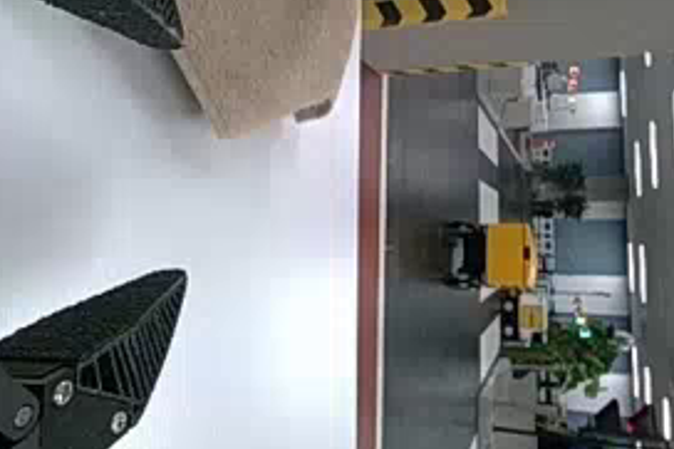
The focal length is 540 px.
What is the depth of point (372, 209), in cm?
301.4
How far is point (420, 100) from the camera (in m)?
4.120
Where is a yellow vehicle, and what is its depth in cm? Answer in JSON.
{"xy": [494, 249], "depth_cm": 467.5}
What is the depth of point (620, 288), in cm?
1294.2
